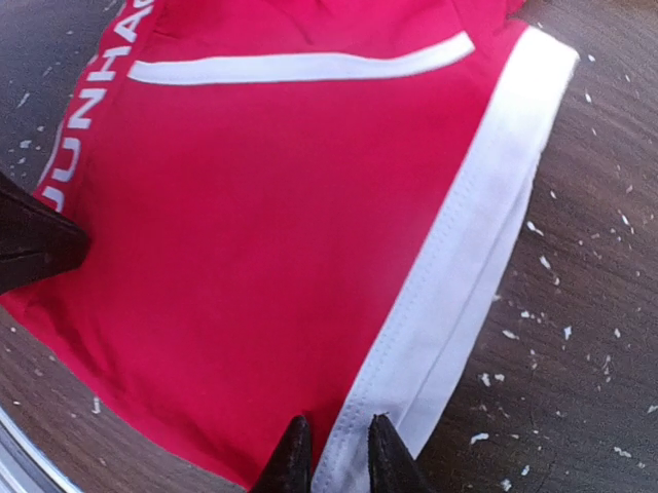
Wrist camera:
gripper-frame up/down to the cloth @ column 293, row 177:
63 mm up
the cloth left/right from fingers:
14 mm left
the cloth offset from the jaw tips along pointing direction:
45 mm
